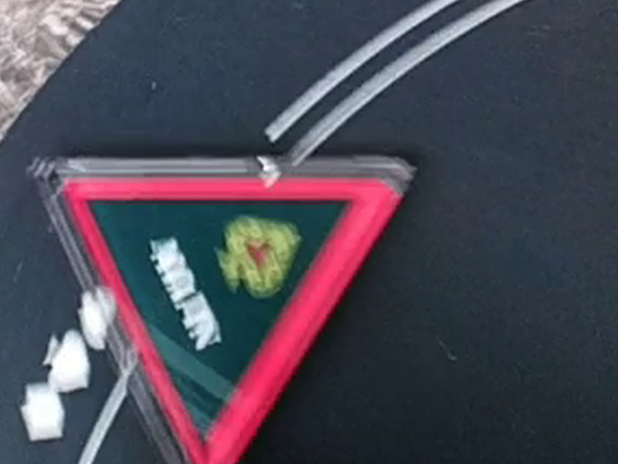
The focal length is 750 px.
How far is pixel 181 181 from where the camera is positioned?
137mm

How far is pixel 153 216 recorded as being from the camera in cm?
13.6

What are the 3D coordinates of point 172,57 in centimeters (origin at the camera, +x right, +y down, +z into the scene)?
(-2.7, -3.5, 14.5)

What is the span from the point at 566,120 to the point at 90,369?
0.335 feet

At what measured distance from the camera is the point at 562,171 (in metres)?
0.135

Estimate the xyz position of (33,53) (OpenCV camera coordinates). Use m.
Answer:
(-0.059, -0.038, 0.150)

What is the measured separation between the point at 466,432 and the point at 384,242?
1.46 inches

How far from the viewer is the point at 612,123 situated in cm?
13.6

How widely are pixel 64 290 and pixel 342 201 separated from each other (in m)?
0.056

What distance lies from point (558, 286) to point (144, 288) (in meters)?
0.075

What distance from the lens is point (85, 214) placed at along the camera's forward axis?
138mm

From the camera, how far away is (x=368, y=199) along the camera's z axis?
5.22 inches

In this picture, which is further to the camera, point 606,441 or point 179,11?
point 179,11

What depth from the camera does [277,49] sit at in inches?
5.66

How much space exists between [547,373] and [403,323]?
0.091 ft

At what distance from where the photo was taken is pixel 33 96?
147mm

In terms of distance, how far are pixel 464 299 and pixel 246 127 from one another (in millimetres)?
52

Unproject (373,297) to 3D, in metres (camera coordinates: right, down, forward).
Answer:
(0.011, 0.012, 0.133)

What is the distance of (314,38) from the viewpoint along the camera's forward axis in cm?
14.4
